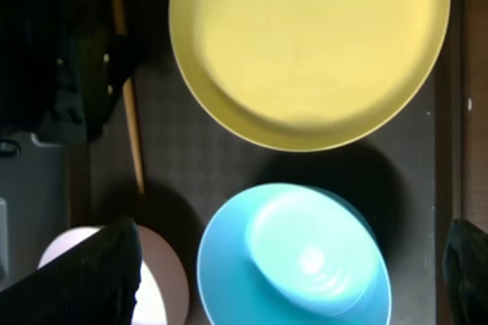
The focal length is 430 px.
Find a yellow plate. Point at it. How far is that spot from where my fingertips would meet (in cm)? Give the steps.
Where the fingertips would meet: pixel (286, 256), depth: about 9.5 cm
Yellow plate: pixel (310, 3), depth: about 28.1 cm
Ahead = object depth - fingertip depth = 28.1 - 9.5 = 18.6 cm
Right of the fingertips: about 1.5 cm
Down from the fingertips: about -9.9 cm
Total distance = sqrt(ahead^2 + right^2 + down^2) = sqrt(18.6^2 + 1.5^2 + (-9.9)^2) = 21.1 cm
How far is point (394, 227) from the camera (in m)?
0.27
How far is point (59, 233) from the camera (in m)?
0.35
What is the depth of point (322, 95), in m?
0.28
